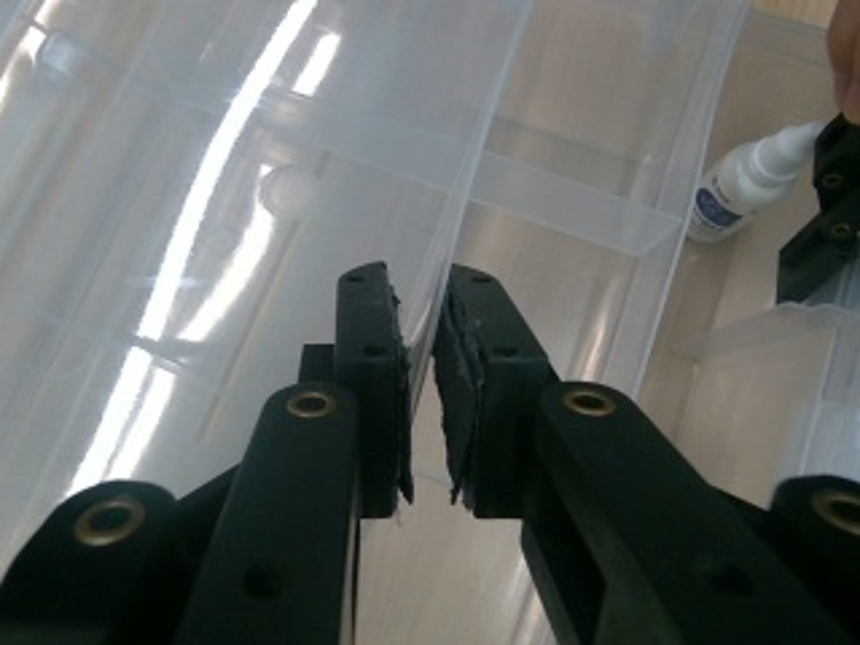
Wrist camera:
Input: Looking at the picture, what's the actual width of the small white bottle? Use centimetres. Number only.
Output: 2.7
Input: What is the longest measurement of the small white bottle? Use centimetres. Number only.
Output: 7.4
